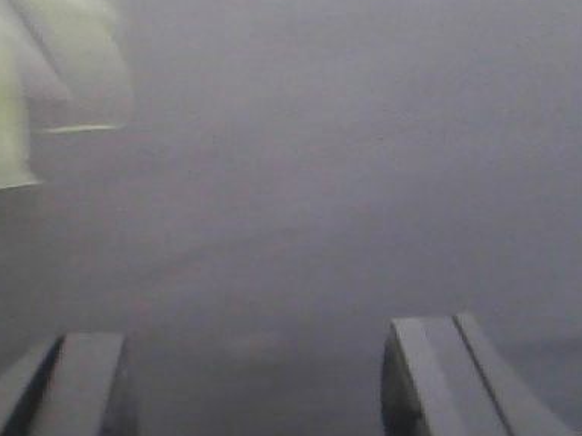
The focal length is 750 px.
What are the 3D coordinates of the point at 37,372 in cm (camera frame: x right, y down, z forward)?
(-3.4, 2.1, 10.0)

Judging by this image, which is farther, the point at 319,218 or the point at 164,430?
the point at 319,218

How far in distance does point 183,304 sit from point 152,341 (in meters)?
0.020

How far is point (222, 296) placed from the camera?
12.46 inches

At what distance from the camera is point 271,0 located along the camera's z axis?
0.444 m

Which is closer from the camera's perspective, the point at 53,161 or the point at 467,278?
the point at 467,278

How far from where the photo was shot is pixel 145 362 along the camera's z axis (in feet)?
0.976

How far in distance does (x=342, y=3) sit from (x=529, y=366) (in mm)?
242

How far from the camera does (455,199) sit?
1.162 ft

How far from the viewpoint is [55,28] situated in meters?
0.419

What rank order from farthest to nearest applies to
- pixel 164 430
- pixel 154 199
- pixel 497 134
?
pixel 497 134, pixel 154 199, pixel 164 430

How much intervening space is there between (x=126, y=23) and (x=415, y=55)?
0.544ft

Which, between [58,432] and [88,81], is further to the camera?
[88,81]

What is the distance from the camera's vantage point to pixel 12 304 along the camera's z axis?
1.019ft

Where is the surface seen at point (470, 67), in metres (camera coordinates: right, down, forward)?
(0.098, -0.083, 0.413)

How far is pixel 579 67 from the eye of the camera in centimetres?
41.6

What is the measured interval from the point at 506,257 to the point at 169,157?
0.164 metres

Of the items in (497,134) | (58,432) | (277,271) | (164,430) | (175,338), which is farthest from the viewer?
(497,134)

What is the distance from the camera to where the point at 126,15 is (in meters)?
0.430

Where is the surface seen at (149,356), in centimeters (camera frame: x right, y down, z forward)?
(-5.6, 5.5, 29.9)

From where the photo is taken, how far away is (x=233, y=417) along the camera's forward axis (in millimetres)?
285

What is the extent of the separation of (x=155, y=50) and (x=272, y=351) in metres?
0.196

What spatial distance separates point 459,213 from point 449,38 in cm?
12.9
